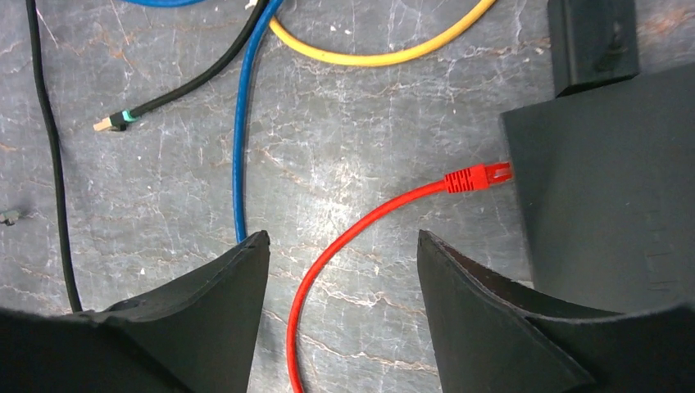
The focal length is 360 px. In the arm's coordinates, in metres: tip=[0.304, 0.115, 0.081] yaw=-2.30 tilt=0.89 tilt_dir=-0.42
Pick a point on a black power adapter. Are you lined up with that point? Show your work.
Black power adapter: at (594, 52)
Spot straight below the gripper: (387, 219)
Gap right in the picture ≈ 0.098 m
Gap up in the picture ≈ 0.078 m
Picture right, in the arm's axes = (cos(yaw), sin(yaw)) = (cos(-2.30), sin(-2.30)) = (-0.666, -0.746)
Picture up, in the arm's axes = (-sin(yaw), cos(yaw)) = (0.746, -0.666)
Move = gap right * picture right + gap up * picture up = 0.098 * (-0.666, -0.746) + 0.078 * (0.746, -0.666) = (-0.007, -0.125) m
Goal = tip + move = (0.304, 0.115) + (-0.007, -0.125) = (0.297, -0.010) m
Length of the move = sqrt((-0.007)^2 + (-0.125)^2) = 0.125 m
Lined up (within 0.02 m)? 0.125 >= 0.02, so no
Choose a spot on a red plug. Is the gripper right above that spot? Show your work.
Red plug: at (471, 179)
Spot straight below the gripper: (387, 219)
Gap right in the picture ≈ 0.050 m
Gap up in the picture ≈ 0.024 m
Picture right, in the arm's axes = (cos(yaw), sin(yaw)) = (cos(-2.30), sin(-2.30)) = (-0.666, -0.746)
Picture up, in the arm's axes = (-sin(yaw), cos(yaw)) = (0.746, -0.666)
Move = gap right * picture right + gap up * picture up = 0.050 * (-0.666, -0.746) + 0.024 * (0.746, -0.666) = (-0.015, -0.053) m
Goal = tip + move = (0.304, 0.115) + (-0.015, -0.053) = (0.289, 0.062) m
Length of the move = sqrt((-0.015)^2 + (-0.053)^2) = 0.055 m
Lined up (within 0.02 m)? 0.055 >= 0.02, so no
